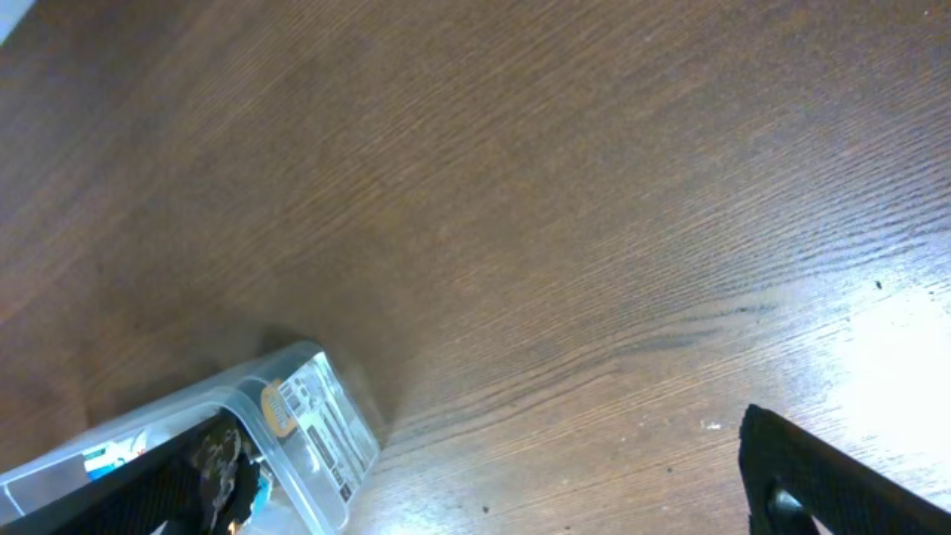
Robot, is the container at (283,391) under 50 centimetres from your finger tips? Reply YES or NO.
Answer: YES
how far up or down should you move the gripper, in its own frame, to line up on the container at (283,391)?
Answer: down: 11.9 centimetres
